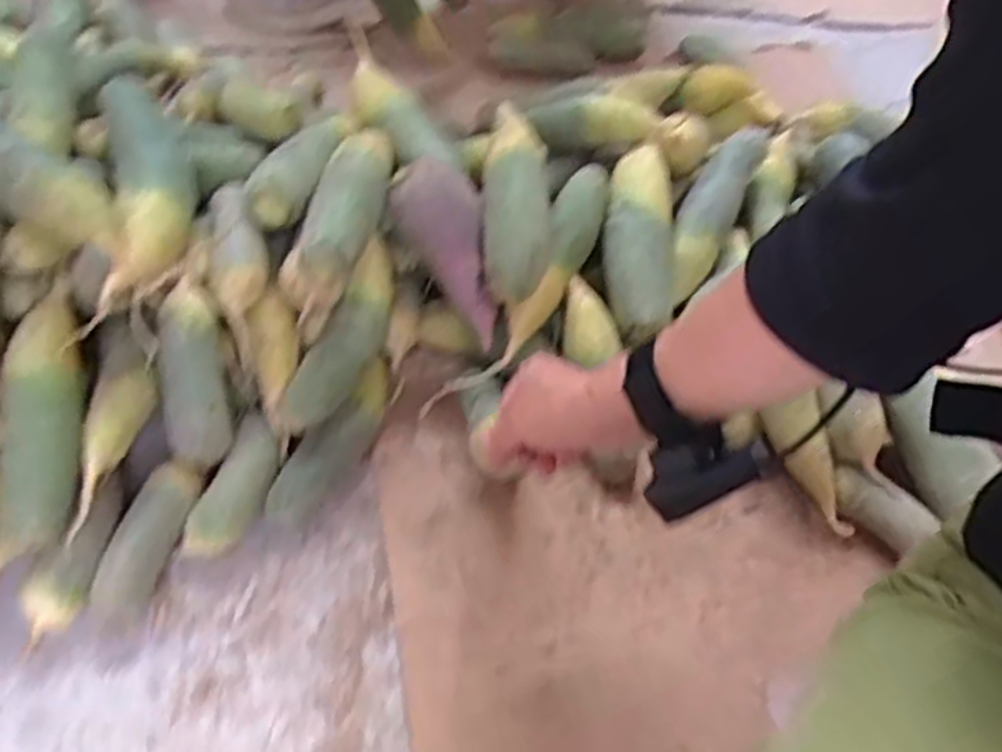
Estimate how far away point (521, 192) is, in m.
0.79
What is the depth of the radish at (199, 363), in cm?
75.0
